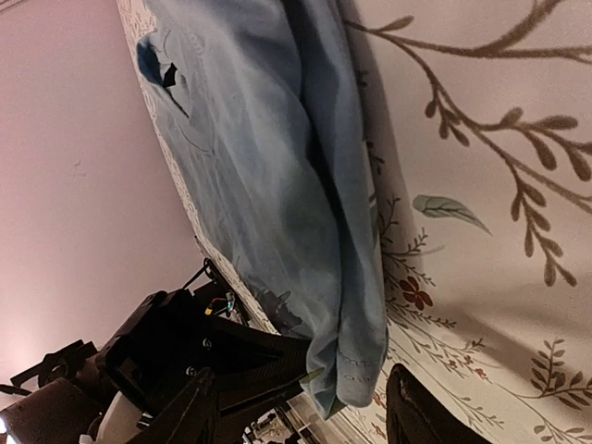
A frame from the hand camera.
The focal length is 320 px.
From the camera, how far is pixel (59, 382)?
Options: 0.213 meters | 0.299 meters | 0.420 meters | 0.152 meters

0.152 meters

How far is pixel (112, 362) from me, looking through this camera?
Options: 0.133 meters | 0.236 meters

0.133 meters

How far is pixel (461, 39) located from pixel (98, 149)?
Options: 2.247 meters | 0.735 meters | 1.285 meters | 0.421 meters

0.735 meters

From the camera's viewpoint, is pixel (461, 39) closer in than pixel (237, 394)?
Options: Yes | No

Yes

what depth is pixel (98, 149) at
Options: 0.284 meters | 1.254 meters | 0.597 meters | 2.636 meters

0.597 meters

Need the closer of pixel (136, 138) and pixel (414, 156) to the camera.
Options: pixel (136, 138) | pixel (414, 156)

pixel (414, 156)

